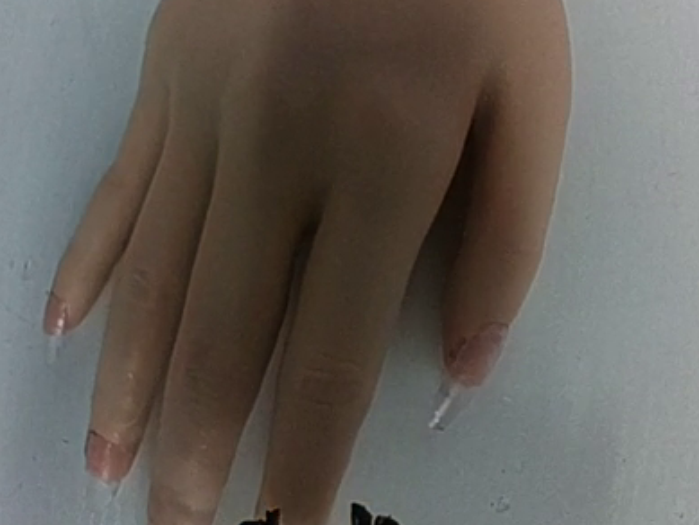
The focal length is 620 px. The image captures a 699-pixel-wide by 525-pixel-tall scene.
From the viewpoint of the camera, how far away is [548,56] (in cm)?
10.9

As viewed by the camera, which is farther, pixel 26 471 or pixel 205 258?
pixel 26 471

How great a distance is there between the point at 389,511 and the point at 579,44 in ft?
0.369

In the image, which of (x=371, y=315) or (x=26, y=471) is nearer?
(x=371, y=315)

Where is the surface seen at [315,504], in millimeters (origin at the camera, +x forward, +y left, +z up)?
(109, 6, -45)

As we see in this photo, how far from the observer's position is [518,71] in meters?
0.107

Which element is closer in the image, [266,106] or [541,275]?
[266,106]

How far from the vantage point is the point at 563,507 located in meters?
0.122

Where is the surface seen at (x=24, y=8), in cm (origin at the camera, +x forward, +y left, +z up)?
(14.4, 8.9, 6.9)

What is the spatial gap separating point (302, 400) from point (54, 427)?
0.067 meters

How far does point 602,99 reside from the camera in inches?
5.11

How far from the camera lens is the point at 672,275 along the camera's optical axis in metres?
0.125

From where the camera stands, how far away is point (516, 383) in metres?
0.125

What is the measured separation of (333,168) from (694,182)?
85 millimetres

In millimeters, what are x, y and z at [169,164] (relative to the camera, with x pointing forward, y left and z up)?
(112, 34, 18)

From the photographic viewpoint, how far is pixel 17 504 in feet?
0.427

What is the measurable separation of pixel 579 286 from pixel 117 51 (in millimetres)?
122

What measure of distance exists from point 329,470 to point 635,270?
77 mm

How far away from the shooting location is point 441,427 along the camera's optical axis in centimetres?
12.6

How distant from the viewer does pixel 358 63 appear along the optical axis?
101 mm

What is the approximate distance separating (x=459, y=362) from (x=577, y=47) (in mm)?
77
